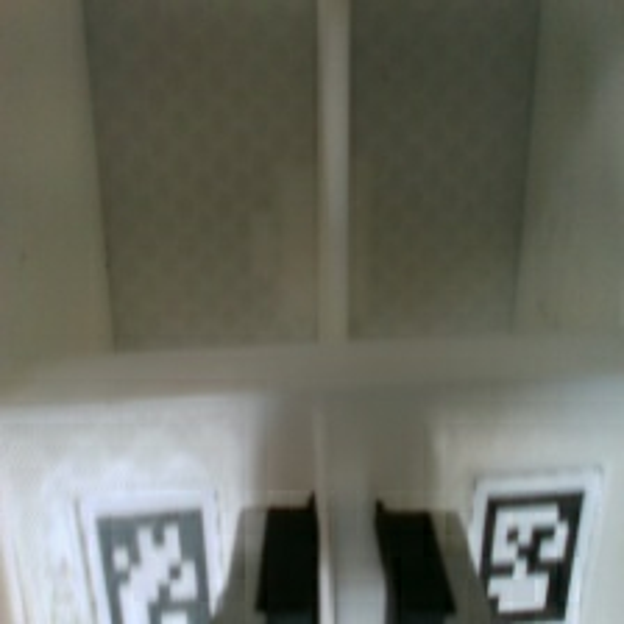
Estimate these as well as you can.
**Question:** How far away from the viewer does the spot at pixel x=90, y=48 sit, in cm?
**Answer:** 11.4 centimeters

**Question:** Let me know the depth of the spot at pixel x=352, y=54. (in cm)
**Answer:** 12.6 centimeters

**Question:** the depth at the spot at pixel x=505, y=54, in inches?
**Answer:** 5.1 inches

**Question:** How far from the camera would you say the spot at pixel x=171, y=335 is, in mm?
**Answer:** 138 millimeters

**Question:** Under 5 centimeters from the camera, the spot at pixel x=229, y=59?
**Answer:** no

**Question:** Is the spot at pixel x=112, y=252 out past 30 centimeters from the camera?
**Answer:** no

